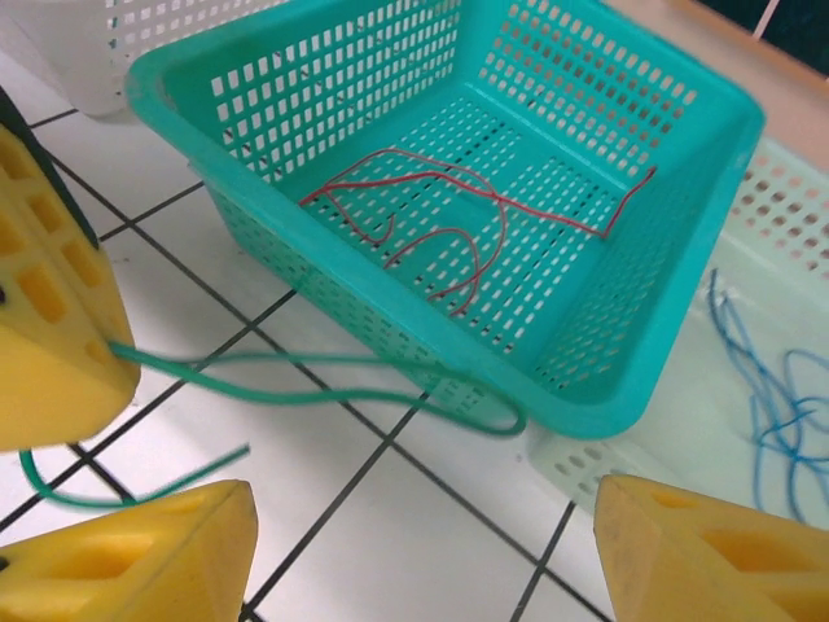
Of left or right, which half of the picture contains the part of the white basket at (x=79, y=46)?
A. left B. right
A
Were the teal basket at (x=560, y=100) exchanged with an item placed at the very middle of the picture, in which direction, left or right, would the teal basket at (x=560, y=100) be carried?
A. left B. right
A
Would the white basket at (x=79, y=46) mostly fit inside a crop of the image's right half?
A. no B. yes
A
